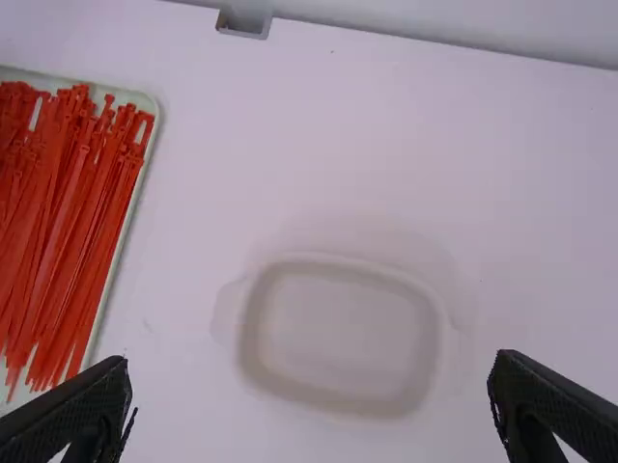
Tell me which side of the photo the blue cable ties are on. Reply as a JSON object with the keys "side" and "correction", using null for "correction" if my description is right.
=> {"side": "left", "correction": "The cable ties are red, not blue."}
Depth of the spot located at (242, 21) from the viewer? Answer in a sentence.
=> The spot located at (242, 21) is at a depth of 46.0 cm.
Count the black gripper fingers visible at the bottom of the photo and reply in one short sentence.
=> There are two black gripper fingers.
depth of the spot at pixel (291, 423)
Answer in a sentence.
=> Relative to the camera, the spot at pixel (291, 423) sits at a depth of 37.3 cm.
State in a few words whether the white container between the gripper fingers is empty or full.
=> It looks empty.
